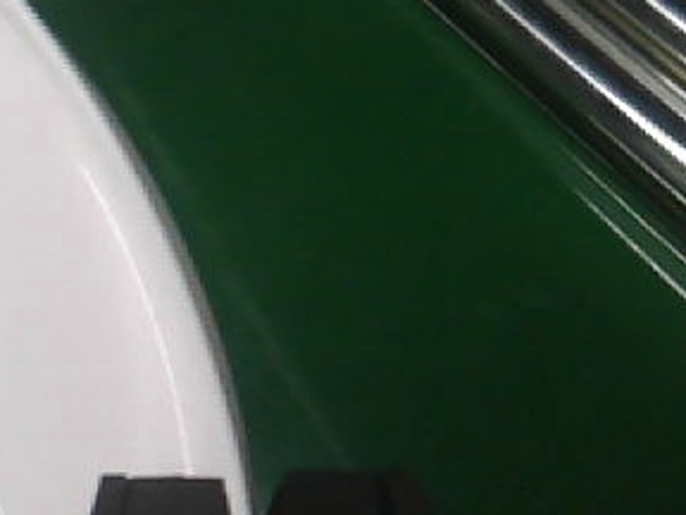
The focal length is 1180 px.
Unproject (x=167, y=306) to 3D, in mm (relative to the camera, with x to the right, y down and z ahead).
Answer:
(-20, 6, 131)

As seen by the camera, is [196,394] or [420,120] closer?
[196,394]

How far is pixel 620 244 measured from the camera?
1.285 ft

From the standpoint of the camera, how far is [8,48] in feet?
0.450

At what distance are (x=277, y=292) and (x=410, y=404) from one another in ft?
0.208

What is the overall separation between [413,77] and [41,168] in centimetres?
31.0

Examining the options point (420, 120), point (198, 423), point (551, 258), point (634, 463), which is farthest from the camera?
point (420, 120)

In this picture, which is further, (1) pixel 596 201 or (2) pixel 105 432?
(1) pixel 596 201

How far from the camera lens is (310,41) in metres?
0.455

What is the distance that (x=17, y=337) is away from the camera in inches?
5.66

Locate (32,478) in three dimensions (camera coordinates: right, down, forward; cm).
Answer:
(-3.9, 2.7, 14.4)

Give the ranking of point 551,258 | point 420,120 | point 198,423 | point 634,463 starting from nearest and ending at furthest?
point 198,423 → point 634,463 → point 551,258 → point 420,120

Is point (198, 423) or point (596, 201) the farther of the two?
point (596, 201)

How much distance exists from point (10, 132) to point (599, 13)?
32.9 centimetres

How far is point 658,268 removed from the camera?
15.17 inches

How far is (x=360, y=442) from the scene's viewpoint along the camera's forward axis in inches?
15.08

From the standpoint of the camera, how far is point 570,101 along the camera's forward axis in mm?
421

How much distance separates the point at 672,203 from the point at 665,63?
0.055 meters

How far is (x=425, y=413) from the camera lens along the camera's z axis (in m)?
0.382

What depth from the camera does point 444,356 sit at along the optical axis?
0.388 meters

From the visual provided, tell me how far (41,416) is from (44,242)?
0.071 feet

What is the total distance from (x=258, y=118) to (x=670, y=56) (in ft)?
0.486

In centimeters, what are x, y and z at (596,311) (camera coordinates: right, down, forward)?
(8.0, 1.7, 38.4)
